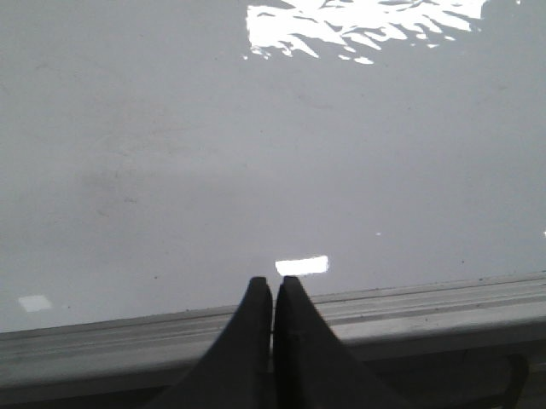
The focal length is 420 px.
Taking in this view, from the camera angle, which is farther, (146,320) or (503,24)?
(503,24)

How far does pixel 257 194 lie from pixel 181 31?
92 millimetres

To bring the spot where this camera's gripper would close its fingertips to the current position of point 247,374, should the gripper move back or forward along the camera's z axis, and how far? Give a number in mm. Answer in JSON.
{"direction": "back", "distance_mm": 47}

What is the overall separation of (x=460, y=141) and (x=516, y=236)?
2.06 inches

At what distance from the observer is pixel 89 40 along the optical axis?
0.21m

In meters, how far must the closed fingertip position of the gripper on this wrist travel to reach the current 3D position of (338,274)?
0.08

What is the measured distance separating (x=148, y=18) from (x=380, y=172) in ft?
0.46

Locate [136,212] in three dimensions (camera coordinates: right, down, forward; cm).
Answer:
(-6.2, 1.1, 19.2)

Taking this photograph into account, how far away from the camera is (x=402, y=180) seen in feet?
0.69

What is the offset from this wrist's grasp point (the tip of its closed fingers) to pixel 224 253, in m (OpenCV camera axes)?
(-0.021, -0.003, 0.073)

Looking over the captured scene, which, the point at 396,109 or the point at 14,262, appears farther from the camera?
the point at 396,109

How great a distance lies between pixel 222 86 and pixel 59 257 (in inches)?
4.29

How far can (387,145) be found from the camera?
0.697 ft

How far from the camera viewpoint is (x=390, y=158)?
211mm

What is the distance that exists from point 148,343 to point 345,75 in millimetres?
155

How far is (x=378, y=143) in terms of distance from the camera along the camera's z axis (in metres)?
0.21

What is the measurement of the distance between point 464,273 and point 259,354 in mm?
145

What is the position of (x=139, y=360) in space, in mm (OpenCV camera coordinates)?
(-49, 63, 154)

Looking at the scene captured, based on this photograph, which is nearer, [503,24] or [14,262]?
[14,262]

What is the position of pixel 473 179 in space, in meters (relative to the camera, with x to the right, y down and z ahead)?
(0.099, -0.004, 0.210)

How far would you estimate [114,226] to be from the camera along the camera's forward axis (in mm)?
190

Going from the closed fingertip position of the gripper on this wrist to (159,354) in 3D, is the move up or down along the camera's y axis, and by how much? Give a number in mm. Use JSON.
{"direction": "down", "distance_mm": 29}

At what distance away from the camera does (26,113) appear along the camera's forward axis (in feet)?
0.65

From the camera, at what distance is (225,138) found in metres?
0.21

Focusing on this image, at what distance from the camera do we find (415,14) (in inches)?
8.60
